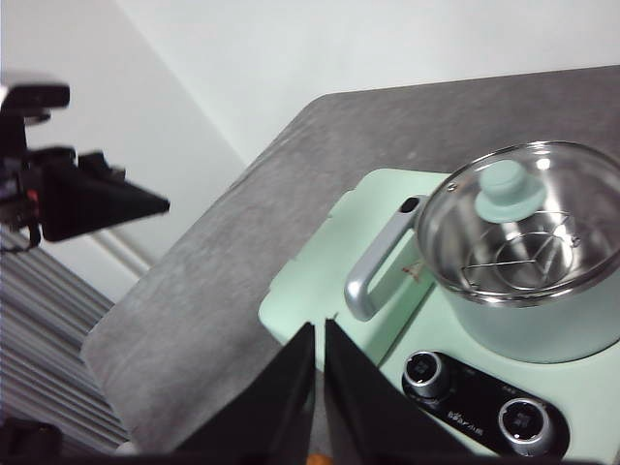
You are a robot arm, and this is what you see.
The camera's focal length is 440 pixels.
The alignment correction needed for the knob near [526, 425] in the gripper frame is 14.1 centimetres to the right and 15.9 centimetres down.
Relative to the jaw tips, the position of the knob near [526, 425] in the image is lower.
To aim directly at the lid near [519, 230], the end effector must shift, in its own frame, down.
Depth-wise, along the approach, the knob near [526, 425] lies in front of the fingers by 12.5 centimetres.
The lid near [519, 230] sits 30.5 centimetres from the gripper's fingertips.
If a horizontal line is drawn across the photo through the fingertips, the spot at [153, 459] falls below it.
